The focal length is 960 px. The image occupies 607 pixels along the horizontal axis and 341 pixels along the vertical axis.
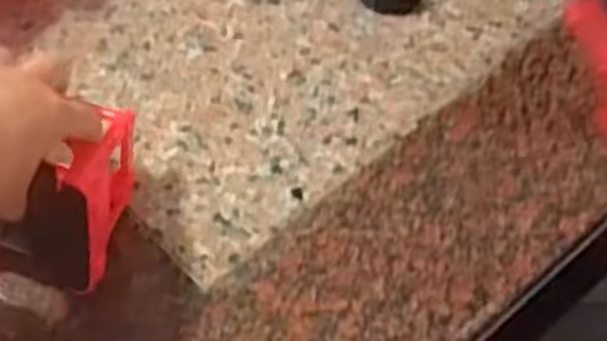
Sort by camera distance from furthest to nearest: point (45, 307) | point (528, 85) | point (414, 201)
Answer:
point (528, 85) → point (414, 201) → point (45, 307)

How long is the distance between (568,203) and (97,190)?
11.02 inches

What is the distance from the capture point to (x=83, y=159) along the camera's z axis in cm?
49.2

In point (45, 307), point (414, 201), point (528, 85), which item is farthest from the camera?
point (528, 85)

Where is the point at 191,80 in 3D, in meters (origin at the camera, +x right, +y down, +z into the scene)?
(-0.074, -0.060, 0.637)

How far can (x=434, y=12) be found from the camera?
683 millimetres

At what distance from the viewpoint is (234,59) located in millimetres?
649

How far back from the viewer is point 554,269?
577 mm

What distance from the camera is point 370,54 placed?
2.160ft

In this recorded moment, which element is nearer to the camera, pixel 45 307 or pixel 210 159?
pixel 45 307

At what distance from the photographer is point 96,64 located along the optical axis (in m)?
0.641

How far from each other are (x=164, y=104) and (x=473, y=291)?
0.222 m

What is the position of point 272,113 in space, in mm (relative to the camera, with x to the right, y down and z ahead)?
(-20, -37, 624)

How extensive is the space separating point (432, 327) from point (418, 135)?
0.434ft

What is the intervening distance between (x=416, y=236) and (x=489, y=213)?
0.152ft

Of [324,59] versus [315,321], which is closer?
[315,321]

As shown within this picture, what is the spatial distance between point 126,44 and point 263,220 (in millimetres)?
171

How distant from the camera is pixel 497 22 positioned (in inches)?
26.79

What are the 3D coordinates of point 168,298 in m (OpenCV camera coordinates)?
(-0.076, 0.072, 0.544)

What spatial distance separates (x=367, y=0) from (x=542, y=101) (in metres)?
0.137

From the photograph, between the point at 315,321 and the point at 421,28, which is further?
the point at 421,28

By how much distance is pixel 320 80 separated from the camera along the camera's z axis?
642 mm

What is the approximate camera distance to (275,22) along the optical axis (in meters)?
0.671
